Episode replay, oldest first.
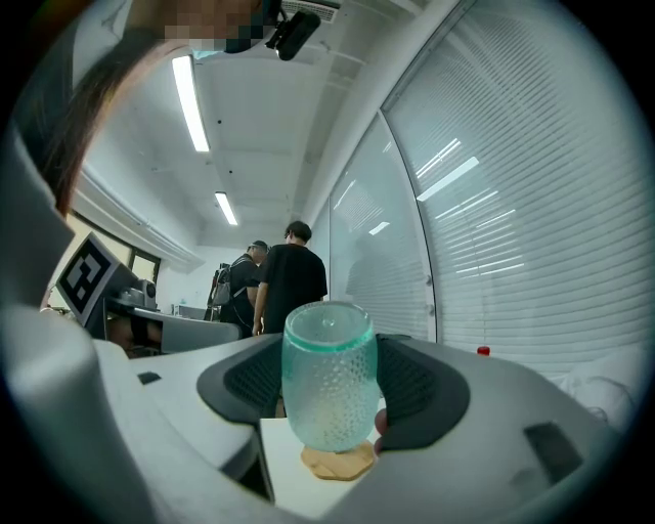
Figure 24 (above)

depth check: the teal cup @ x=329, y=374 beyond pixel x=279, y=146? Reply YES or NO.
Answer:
NO.
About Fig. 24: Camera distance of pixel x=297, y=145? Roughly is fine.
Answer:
Roughly 2.1 m.
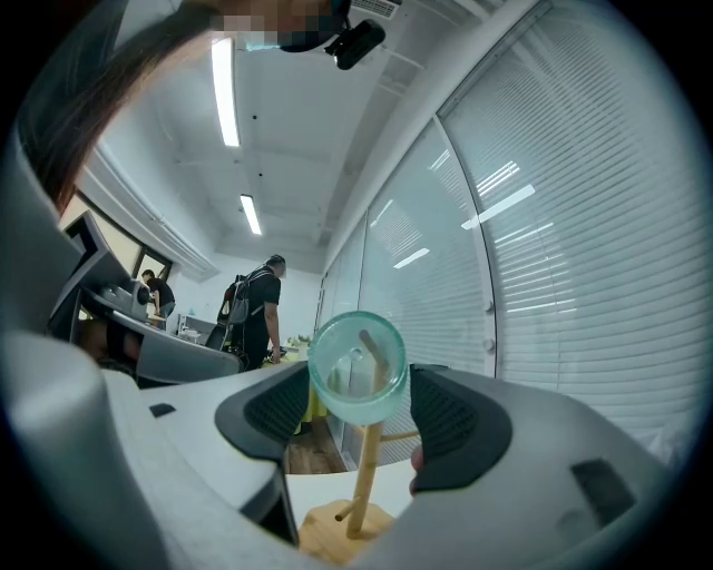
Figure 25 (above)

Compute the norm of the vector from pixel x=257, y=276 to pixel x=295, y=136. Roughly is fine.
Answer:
Roughly 2.1 m.
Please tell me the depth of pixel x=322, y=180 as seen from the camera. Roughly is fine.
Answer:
Roughly 2.7 m.
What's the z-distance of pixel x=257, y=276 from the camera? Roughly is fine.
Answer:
Roughly 1.4 m.
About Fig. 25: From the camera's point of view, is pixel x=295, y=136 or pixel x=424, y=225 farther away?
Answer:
Pixel x=295, y=136.
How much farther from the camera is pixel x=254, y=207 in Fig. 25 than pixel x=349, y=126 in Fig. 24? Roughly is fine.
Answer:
1.3 m.
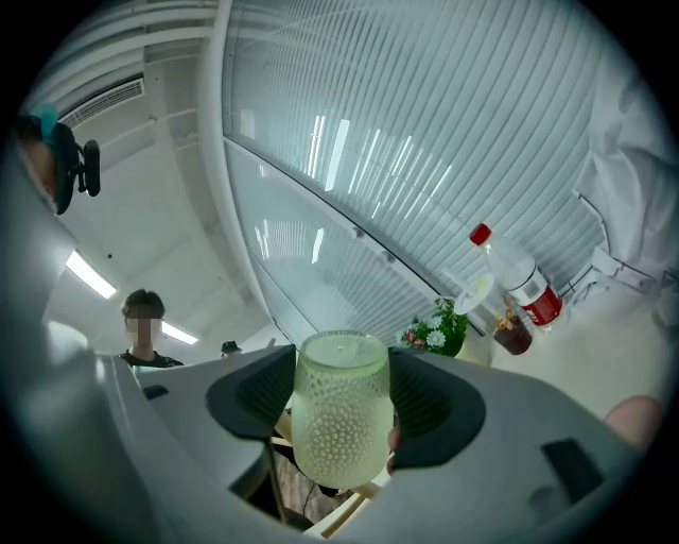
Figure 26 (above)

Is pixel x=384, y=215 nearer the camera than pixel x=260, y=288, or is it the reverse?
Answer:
Pixel x=384, y=215.
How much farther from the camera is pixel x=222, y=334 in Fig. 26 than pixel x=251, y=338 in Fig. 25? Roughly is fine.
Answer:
2.2 m.
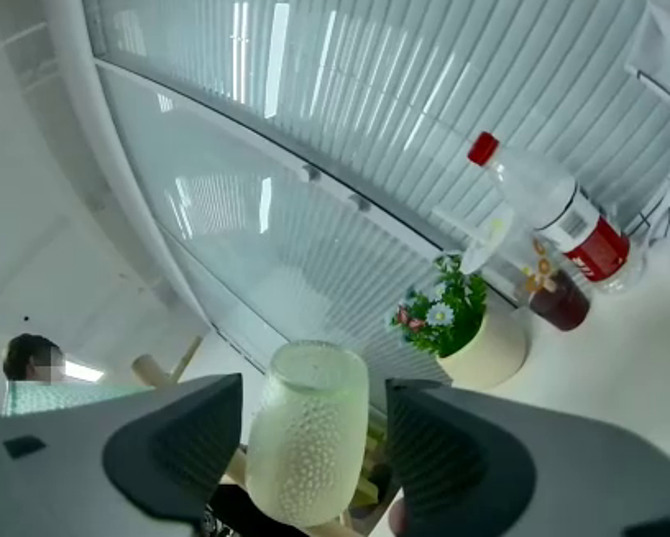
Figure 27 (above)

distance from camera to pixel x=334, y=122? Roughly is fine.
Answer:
Roughly 0.4 m.
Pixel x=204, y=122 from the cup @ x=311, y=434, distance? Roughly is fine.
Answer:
Roughly 0.7 m.
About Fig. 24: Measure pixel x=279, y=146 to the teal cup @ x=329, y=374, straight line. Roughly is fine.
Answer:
Roughly 2.9 m.
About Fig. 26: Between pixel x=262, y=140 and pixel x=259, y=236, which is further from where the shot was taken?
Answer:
Pixel x=259, y=236.
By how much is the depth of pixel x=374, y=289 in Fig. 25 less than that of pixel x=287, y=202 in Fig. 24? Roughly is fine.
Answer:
2.4 m.
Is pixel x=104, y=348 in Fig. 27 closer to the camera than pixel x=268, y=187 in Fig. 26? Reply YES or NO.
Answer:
NO.
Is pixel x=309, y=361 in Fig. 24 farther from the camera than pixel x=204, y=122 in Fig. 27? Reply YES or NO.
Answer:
NO.
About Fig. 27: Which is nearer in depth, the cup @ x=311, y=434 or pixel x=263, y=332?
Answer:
The cup @ x=311, y=434.
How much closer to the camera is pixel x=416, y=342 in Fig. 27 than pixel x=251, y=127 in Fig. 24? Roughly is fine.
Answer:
1.4 m.
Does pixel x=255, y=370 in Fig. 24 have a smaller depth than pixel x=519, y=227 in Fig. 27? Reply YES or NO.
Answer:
YES.
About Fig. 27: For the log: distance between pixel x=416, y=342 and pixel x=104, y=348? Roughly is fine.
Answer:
Roughly 4.6 m.
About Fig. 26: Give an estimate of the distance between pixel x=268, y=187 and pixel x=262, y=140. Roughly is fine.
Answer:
Roughly 0.2 m.
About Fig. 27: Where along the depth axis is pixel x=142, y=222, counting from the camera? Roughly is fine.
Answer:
Roughly 1.8 m.
